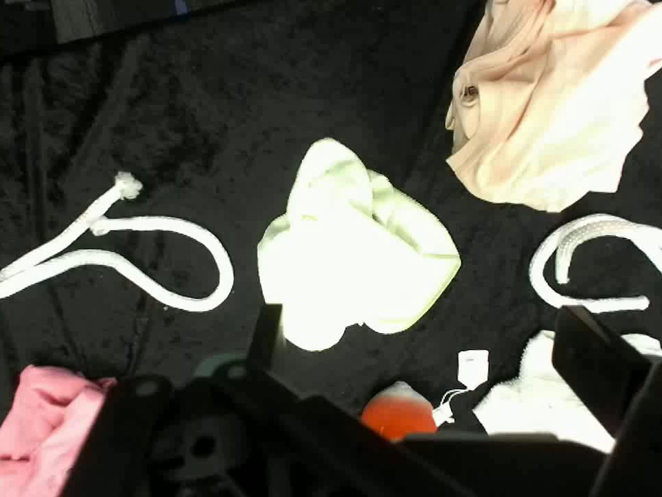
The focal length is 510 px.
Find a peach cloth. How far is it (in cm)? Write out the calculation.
Pixel: (548, 108)
Opposite edges: (454, 80), (646, 113)
Span in pixels = sqrt((646 - 454)^2 + (113 - 80)^2) = 195 px
Physical span: about 16.0 cm
Distance from the camera = focal length * physical span / span in pixels = 510 * 16.0 / 195 = 41.8 cm
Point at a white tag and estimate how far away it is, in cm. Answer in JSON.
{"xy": [472, 357], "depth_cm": 57.7}
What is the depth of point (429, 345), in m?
0.571
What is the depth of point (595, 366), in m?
0.136
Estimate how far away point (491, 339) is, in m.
0.568
